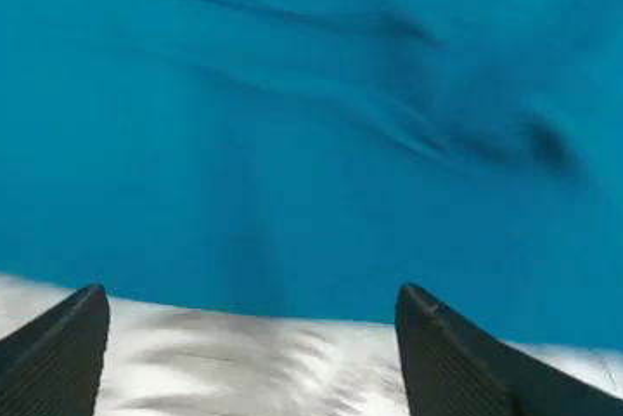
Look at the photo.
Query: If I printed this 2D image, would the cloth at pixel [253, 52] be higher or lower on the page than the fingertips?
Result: higher
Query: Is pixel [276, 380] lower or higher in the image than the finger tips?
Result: lower
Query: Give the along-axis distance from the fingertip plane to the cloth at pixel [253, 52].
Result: about 151 millimeters
